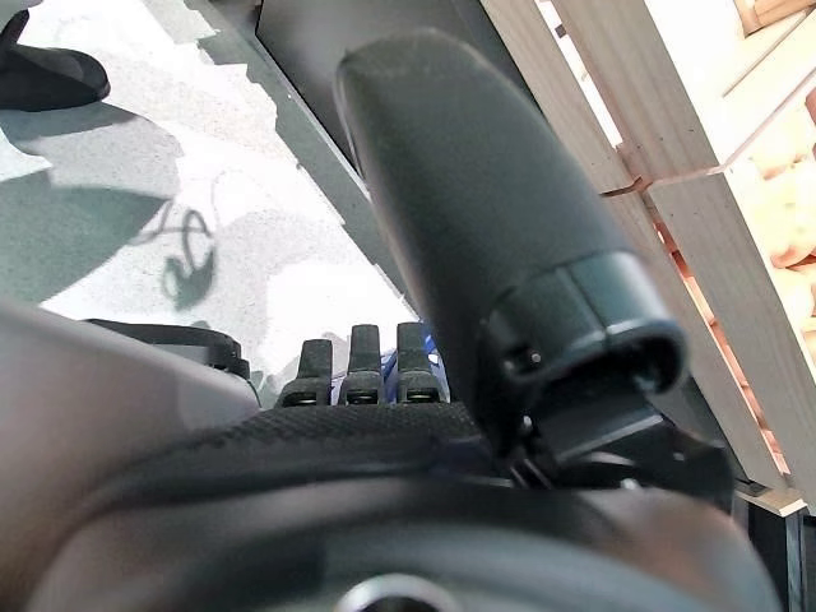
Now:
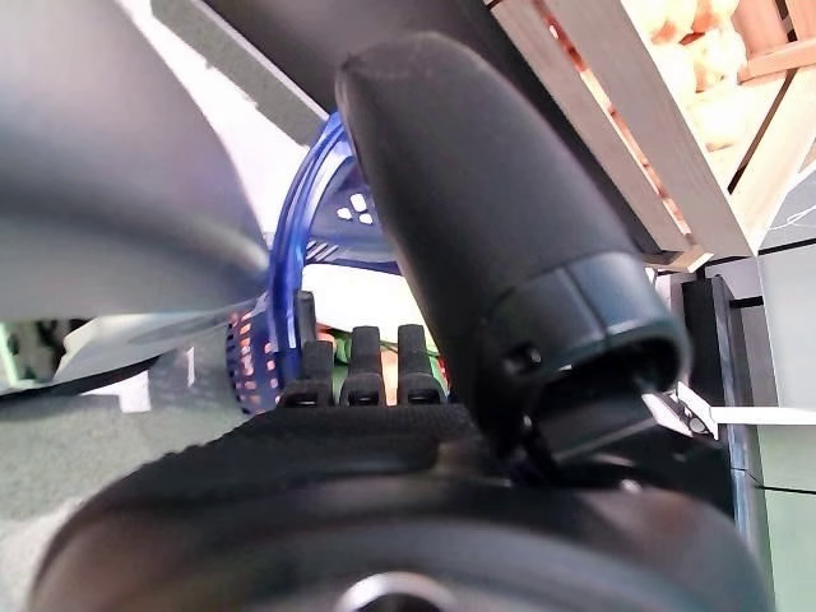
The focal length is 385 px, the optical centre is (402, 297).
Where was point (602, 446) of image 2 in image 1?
on the gripper
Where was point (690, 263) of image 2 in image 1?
[782, 506]
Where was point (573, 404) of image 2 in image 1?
on the gripper
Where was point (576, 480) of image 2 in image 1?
on the gripper
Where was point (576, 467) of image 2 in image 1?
on the gripper
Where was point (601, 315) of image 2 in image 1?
on the gripper
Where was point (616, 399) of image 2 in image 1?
on the gripper
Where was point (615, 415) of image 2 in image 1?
on the gripper
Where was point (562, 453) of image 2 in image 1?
on the gripper
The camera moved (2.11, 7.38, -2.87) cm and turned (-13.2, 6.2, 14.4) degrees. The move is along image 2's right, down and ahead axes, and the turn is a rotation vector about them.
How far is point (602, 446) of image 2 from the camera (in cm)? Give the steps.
Match in image 1: it moves with the camera, so can't triangulate
Depth by eye ≈ 5.7 cm
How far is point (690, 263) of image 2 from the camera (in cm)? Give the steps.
Match in image 1: (782, 506)
Lens distortion: too large to triangulate
Depth by eye ≈ 58.3 cm
